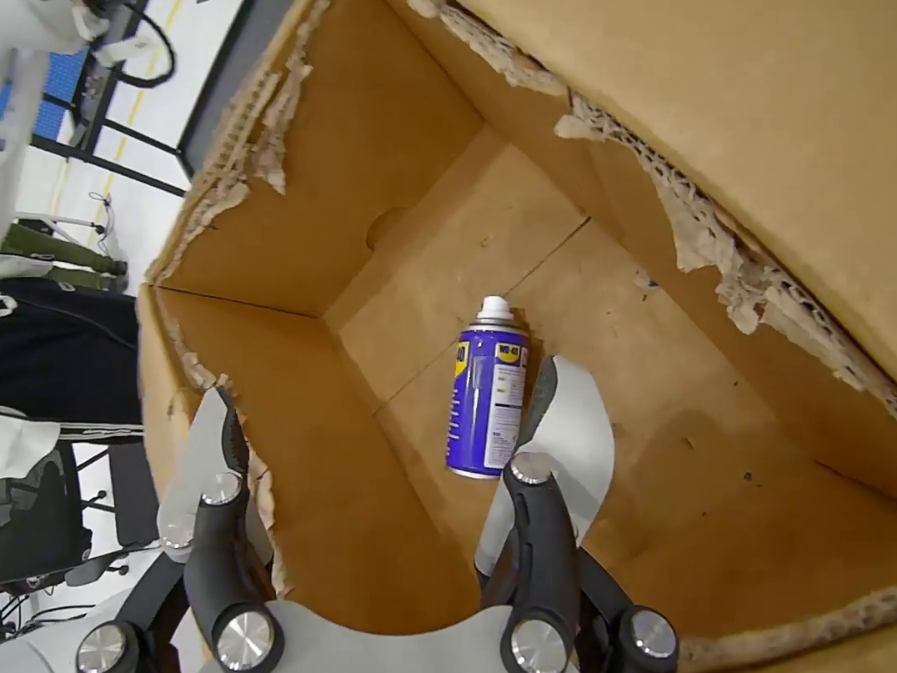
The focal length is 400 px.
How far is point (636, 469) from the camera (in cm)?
23.4
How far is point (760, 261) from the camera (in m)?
0.081
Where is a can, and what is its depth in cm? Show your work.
Location: (488, 394)
Opposite edges: (479, 478), (498, 297)
Span in the image = sqrt((498 - 479)^2 + (478 - 297)^2) = 182 px
Physical span ≈ 11.3 cm
Distance = focal length * physical span / span in the image = 400 * 11.3 / 182 = 24.8 cm
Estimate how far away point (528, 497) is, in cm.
8.3
